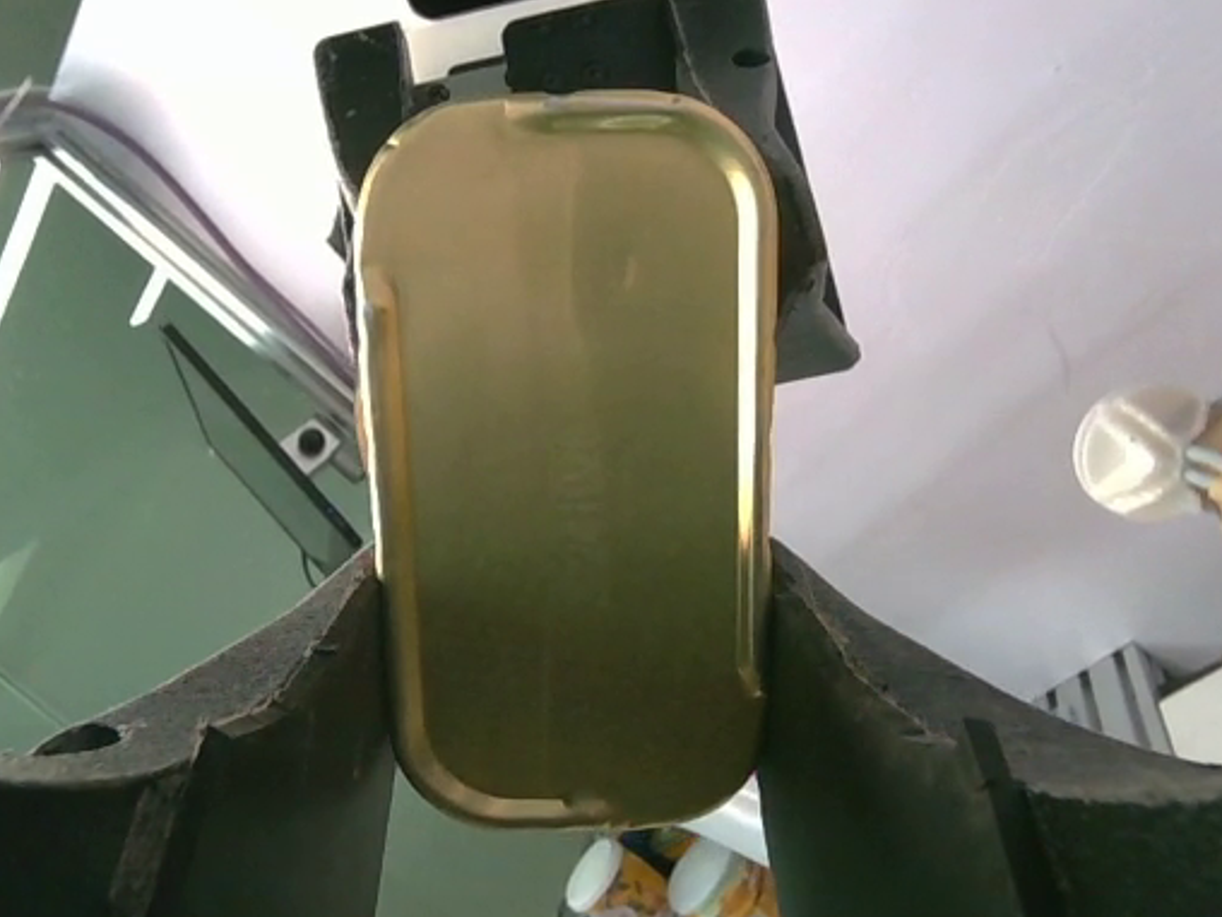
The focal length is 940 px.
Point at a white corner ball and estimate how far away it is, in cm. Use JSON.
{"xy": [1139, 434], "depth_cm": 23.0}
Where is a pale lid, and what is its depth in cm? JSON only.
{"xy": [597, 867], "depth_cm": 82.2}
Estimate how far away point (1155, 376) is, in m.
0.610
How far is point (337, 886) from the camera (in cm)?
9.8
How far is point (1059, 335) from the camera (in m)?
0.618
